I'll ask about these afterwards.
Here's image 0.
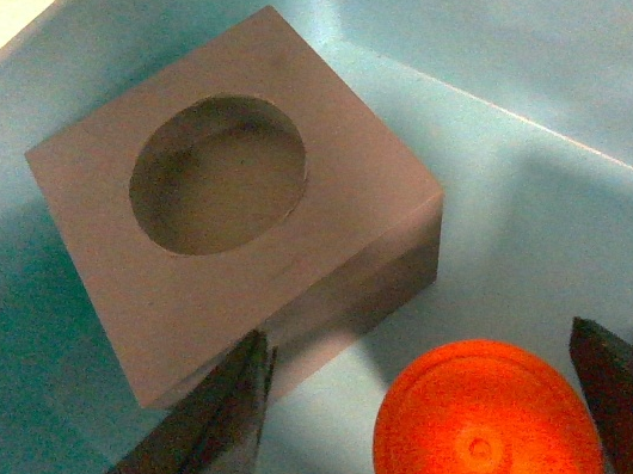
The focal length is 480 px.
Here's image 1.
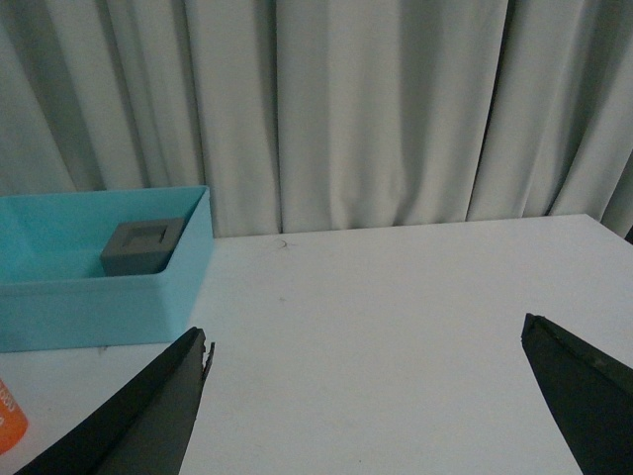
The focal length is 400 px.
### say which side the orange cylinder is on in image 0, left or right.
right

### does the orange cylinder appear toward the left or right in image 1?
left

